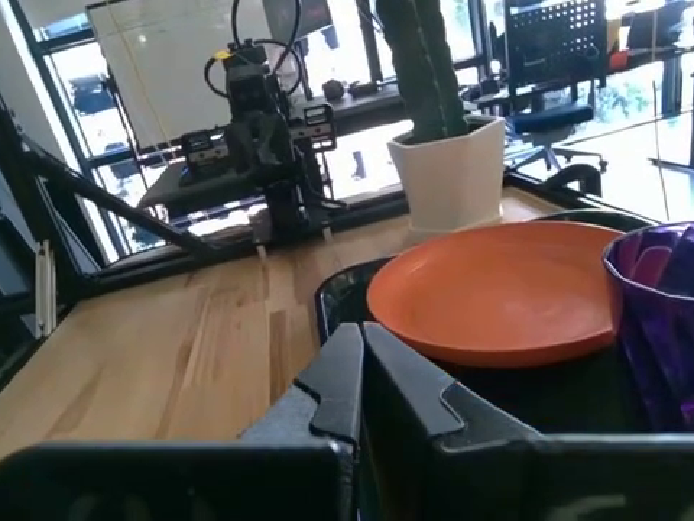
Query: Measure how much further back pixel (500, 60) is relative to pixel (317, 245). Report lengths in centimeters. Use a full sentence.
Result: The depth gap between pixel (317, 245) and the farther pixel (500, 60) is 185.7 centimeters.
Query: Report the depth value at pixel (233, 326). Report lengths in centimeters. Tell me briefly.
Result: Pixel (233, 326) appears at a camera distance of 54.5 centimeters.
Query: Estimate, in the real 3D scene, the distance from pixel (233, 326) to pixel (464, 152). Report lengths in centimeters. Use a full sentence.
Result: A string stretched from pixel (233, 326) to pixel (464, 152) would measure 34.1 centimeters.
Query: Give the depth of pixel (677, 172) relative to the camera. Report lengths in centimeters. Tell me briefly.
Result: Judging by eye, pixel (677, 172) is 350.7 centimeters from the camera.
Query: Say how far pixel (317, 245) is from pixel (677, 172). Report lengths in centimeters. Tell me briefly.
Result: The distance from pixel (317, 245) to pixel (677, 172) is 372.3 centimeters.
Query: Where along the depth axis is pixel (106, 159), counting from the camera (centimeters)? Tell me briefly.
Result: Pixel (106, 159) has a depth from the camera of 336.8 centimeters.
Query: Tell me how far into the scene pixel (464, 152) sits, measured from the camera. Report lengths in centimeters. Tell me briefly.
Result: Pixel (464, 152) lies at roughly 56.1 centimeters from the camera.
